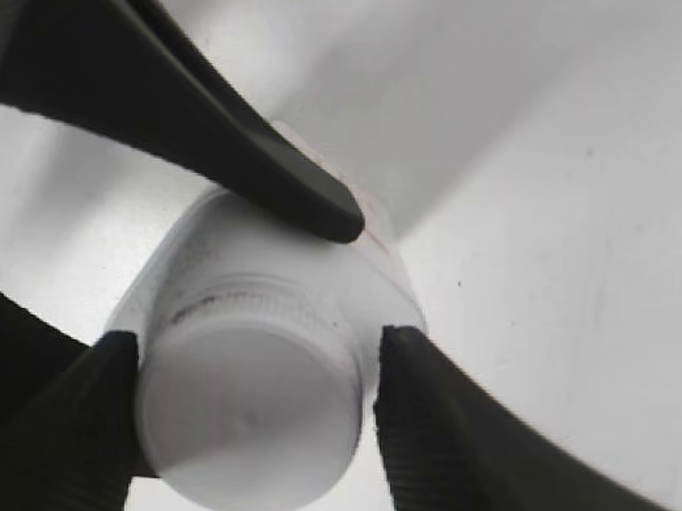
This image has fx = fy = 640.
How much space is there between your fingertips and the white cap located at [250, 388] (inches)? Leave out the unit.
0.6

